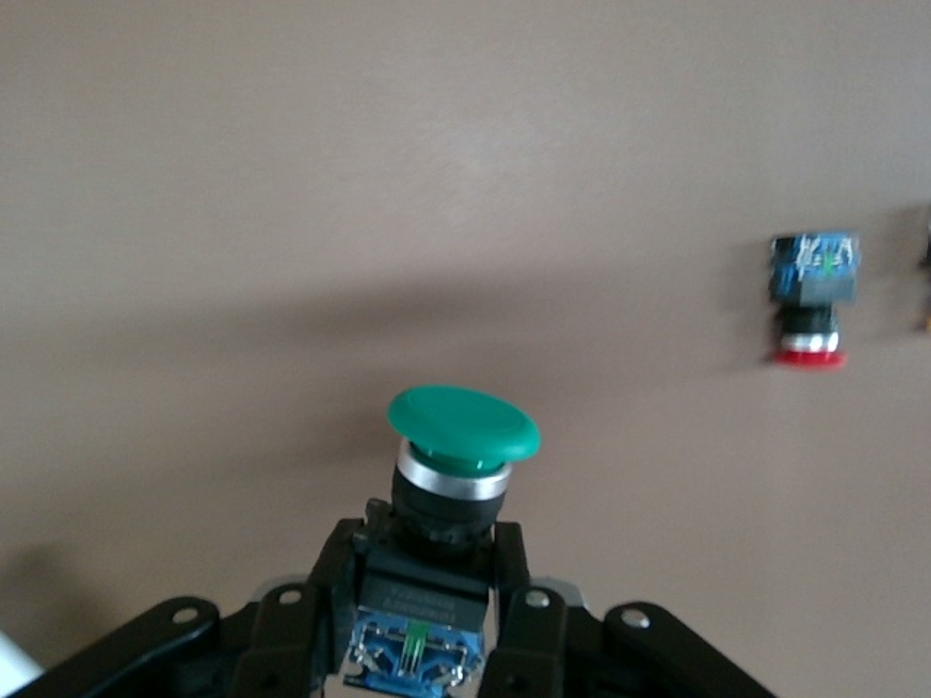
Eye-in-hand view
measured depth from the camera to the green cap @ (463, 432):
14 cm.
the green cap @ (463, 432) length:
4 cm.
